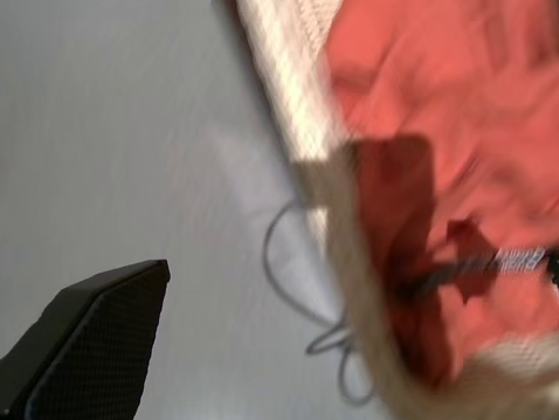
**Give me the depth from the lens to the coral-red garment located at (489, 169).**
9.0 inches

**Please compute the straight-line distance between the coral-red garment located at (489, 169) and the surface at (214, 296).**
18.9 inches

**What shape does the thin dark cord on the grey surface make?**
Curved, with loops

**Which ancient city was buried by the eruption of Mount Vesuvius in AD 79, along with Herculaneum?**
Pompeii

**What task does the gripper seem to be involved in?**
Handling laundry or cloth items

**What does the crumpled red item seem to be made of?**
It seems to be made of soft fabric.

